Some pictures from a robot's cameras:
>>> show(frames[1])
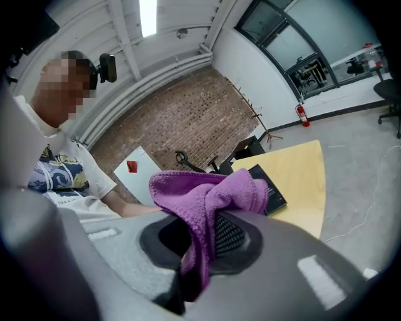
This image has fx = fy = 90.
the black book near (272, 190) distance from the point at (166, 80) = 238 centimeters.
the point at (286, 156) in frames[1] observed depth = 40 centimeters.
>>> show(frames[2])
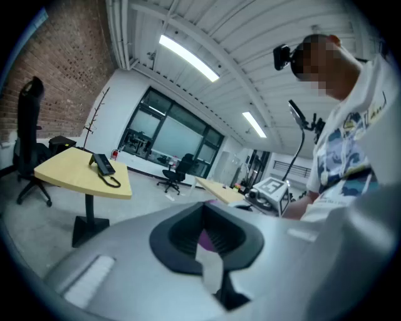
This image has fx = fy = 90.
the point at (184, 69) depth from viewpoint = 172 centimeters.
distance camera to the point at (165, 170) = 245 centimeters.
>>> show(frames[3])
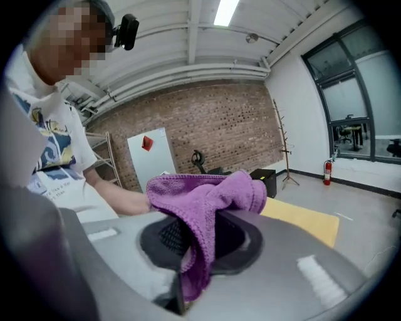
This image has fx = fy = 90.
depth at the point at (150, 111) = 156 centimeters.
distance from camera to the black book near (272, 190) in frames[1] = 27 centimeters.
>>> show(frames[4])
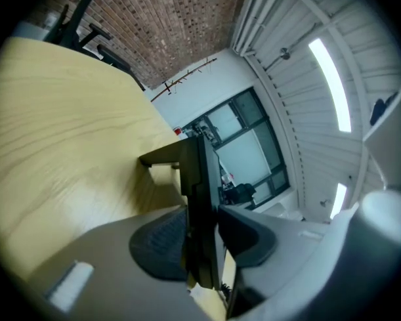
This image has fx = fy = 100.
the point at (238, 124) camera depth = 241 centimeters.
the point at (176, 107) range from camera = 202 centimeters.
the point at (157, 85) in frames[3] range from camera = 138 centimeters.
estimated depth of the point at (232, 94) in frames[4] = 193 centimeters.
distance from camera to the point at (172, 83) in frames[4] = 132 centimeters.
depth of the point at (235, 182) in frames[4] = 281 centimeters.
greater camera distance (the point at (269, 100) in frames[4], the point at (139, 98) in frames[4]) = The point at (269, 100) in frames[4].
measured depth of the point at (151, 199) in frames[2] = 163 centimeters.
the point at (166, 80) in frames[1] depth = 157 centimeters.
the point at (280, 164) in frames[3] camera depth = 200 centimeters.
